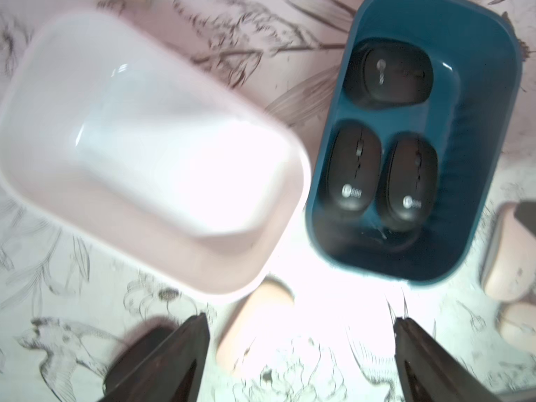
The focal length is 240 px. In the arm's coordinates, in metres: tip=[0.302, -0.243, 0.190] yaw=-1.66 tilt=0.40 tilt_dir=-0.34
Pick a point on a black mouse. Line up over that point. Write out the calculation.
Black mouse: pixel (389, 72)
Where the gripper would land: (287, 230)
Gap right in the image ≈ 0.103 m
Gap up in the image ≈ 0.157 m
Image right, in the arm's axes = (cos(yaw), sin(yaw)) = (cos(-1.66), sin(-1.66)) = (-0.089, -0.996)
Image up, in the arm's axes = (-sin(yaw), cos(yaw)) = (0.996, -0.089)
Move = gap right × image right + gap up × image up = 0.103 × (-0.089, -0.996) + 0.157 × (0.996, -0.089) = (0.147, -0.117) m
Goal = tip + move = (0.302, -0.243) + (0.147, -0.117) = (0.449, -0.360) m
Length of the move = √(0.147² + (-0.117)²) = 0.188 m
Lined up before the move (within 0.02 m)? 0.188 ≥ 0.02, so no
